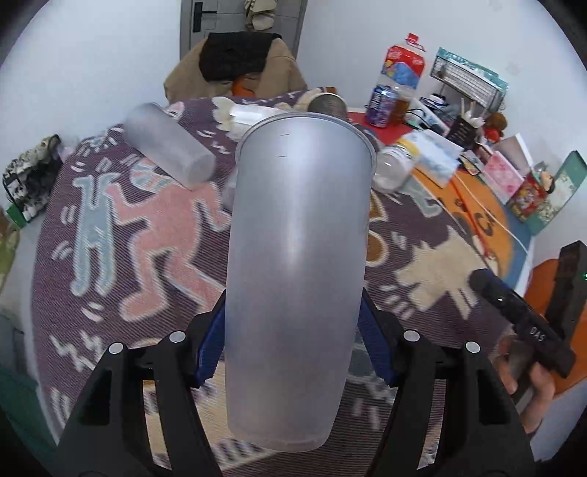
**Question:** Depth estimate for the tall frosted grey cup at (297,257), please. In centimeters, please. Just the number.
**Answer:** 8.7

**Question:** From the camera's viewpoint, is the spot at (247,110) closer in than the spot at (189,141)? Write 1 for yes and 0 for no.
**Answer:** 0

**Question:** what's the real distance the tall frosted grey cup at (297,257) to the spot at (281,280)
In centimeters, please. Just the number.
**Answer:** 1.1

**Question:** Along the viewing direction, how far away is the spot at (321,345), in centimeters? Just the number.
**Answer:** 8.3

